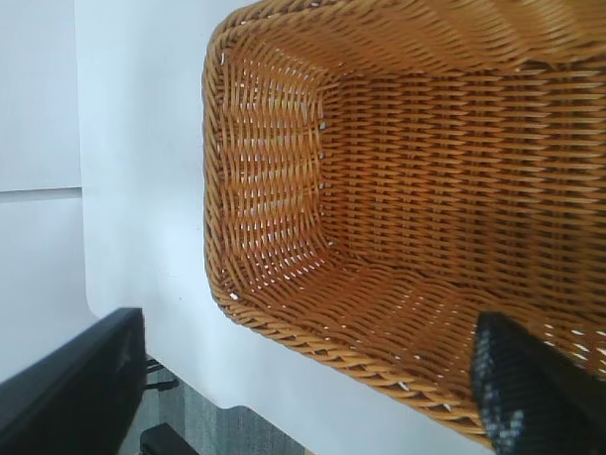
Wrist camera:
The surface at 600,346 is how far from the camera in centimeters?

22.4 cm

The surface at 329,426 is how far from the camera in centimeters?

38.2 cm

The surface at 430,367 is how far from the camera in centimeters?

22.7 cm

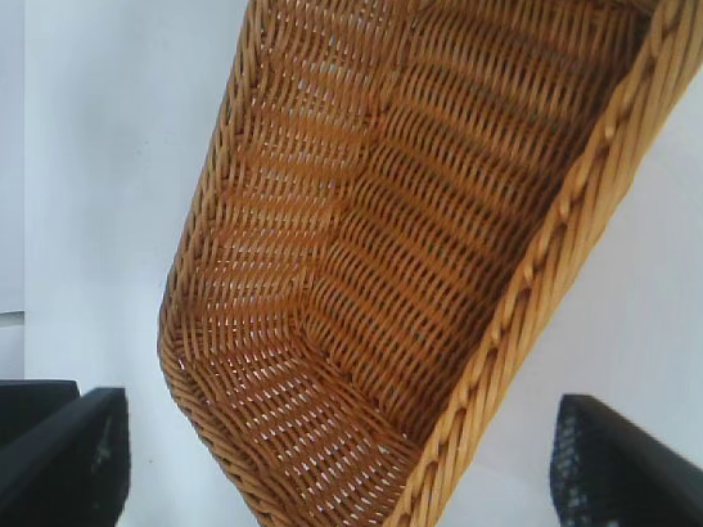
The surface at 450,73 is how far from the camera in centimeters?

31.2 cm

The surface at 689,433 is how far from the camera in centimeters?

24.3 cm

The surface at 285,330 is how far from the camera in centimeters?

37.0 cm

